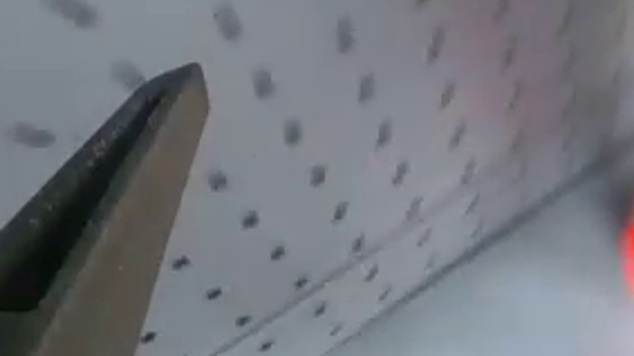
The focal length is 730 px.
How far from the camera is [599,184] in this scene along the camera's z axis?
0.346m

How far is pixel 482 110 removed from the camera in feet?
0.914

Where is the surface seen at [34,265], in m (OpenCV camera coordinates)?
(-0.033, 0.010, 0.093)

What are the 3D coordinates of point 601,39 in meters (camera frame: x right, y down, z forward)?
(0.114, -0.056, 0.279)

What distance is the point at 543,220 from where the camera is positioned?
345 millimetres

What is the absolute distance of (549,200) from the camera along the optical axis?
35.2 centimetres

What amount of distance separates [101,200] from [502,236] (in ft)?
0.916

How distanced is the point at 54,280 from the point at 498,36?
0.197m

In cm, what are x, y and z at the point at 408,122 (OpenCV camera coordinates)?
(3.4, -2.0, 26.4)

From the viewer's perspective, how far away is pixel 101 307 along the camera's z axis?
9.4 cm

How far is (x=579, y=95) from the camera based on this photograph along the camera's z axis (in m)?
0.302

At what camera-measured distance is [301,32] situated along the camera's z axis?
0.211m

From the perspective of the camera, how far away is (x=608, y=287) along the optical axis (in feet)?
1.045

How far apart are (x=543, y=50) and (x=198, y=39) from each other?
13.6cm

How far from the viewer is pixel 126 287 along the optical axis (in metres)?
0.102

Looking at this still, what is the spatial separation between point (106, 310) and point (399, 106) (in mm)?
173

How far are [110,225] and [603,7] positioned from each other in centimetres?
22.7

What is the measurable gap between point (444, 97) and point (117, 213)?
182mm
